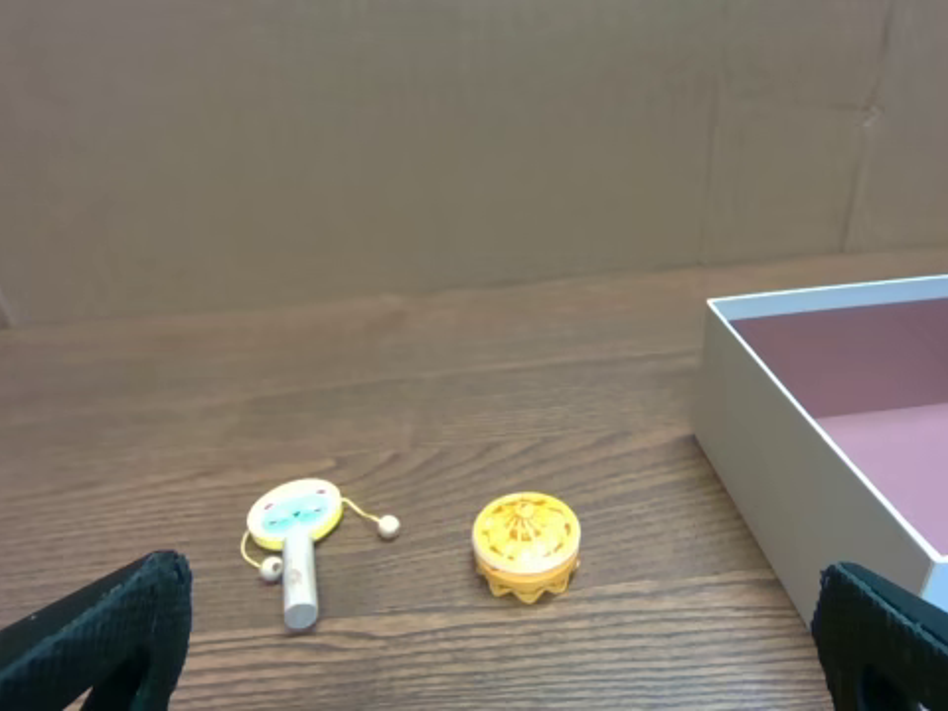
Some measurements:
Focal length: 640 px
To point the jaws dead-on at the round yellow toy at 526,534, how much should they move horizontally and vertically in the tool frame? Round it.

In the gripper's own frame, pointing the fingers straight at the round yellow toy at 526,534 calls for a shift of 1cm to the right and 14cm down.

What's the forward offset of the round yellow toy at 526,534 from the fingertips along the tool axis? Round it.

The forward distance from the fingertips along the approach axis to the round yellow toy at 526,534 is 17cm.

